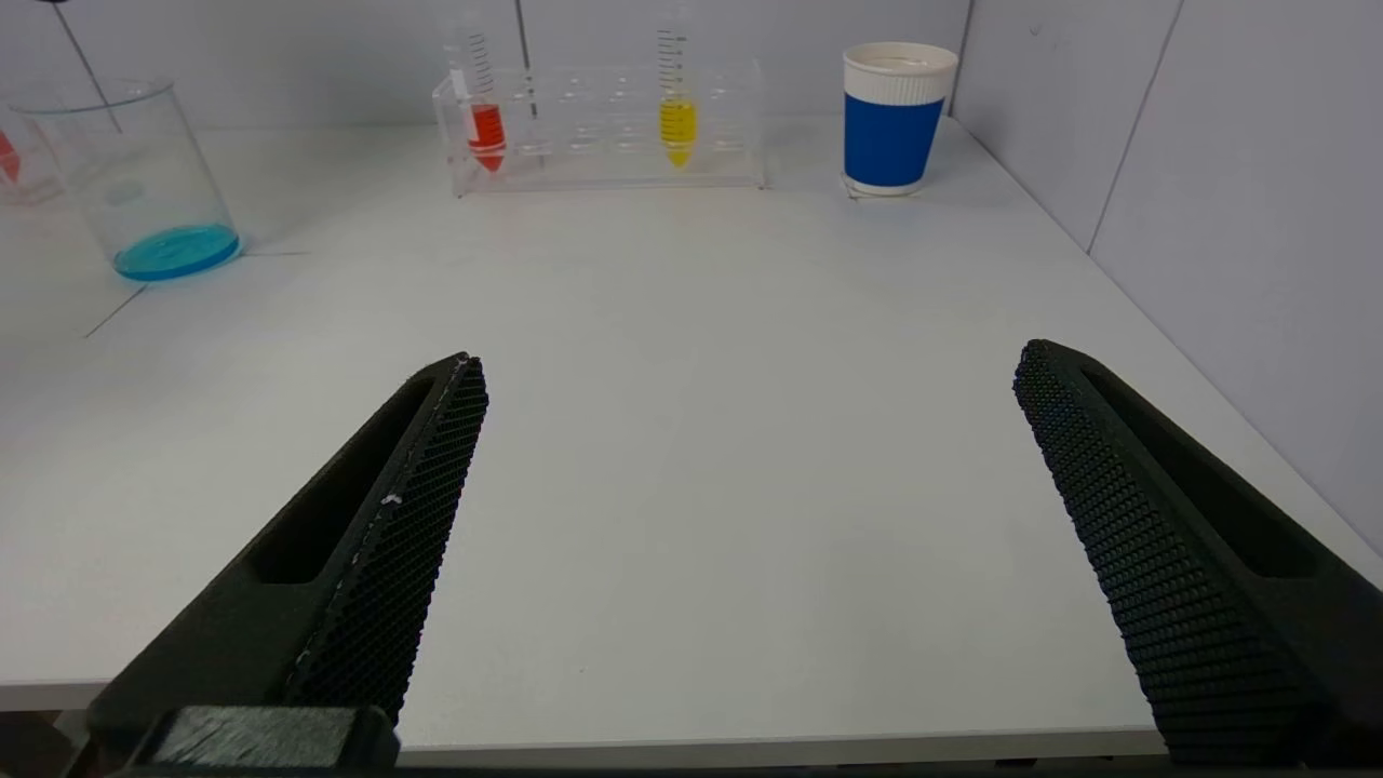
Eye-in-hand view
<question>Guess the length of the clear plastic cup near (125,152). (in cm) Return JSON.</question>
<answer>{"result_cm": 12.3}</answer>
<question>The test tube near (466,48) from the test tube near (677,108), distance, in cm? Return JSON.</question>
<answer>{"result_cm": 20.2}</answer>
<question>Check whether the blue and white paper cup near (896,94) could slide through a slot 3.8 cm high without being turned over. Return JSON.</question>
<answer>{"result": false}</answer>
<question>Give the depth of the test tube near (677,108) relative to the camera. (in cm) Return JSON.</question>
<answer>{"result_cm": 51.0}</answer>
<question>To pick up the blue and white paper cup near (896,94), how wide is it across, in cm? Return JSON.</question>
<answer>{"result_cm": 6.4}</answer>
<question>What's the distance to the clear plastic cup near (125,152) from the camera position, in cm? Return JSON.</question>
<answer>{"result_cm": 38.8}</answer>
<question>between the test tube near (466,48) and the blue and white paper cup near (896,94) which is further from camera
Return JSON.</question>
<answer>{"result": "test tube"}</answer>
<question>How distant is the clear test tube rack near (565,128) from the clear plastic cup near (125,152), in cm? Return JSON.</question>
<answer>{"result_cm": 31.0}</answer>
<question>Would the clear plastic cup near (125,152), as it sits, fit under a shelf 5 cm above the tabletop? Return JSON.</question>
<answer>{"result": false}</answer>
